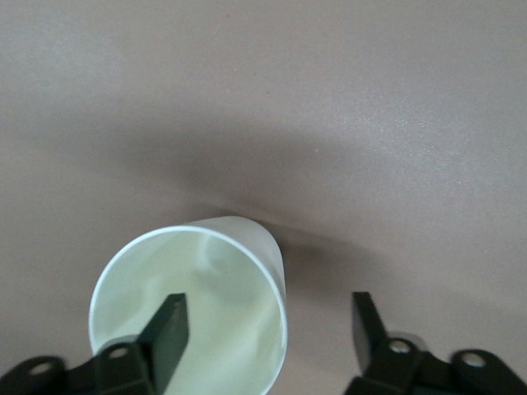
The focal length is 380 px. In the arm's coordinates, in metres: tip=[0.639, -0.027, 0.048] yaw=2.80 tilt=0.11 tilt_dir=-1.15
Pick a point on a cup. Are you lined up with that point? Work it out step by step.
Cup: pixel (224, 261)
Going straight down, the gripper lands at: (280, 270)
Offset right in the picture ≈ -0.033 m
Offset up in the picture ≈ 0.004 m
Picture right, in the arm's axes = (cos(yaw), sin(yaw)) = (cos(2.80), sin(2.80)) = (-0.942, 0.335)
Picture up, in the arm's axes = (-sin(yaw), cos(yaw)) = (-0.335, -0.942)
Move = offset right * picture right + offset up * picture up = -0.033 * (-0.942, 0.335) + 0.004 * (-0.335, -0.942) = (0.030, -0.015) m
New position = tip + move = (0.639, -0.027) + (0.030, -0.015) = (0.669, -0.042) m
Length of the move = sqrt(0.030^2 + (-0.015)^2) = 0.034 m
Lined up (within 0.02 m)? 0.034 >= 0.02, so no
